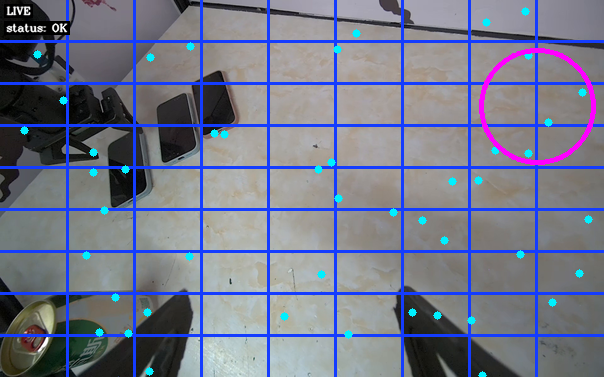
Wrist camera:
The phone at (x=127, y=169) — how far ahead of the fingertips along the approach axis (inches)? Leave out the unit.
11.7
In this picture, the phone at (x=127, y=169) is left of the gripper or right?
left
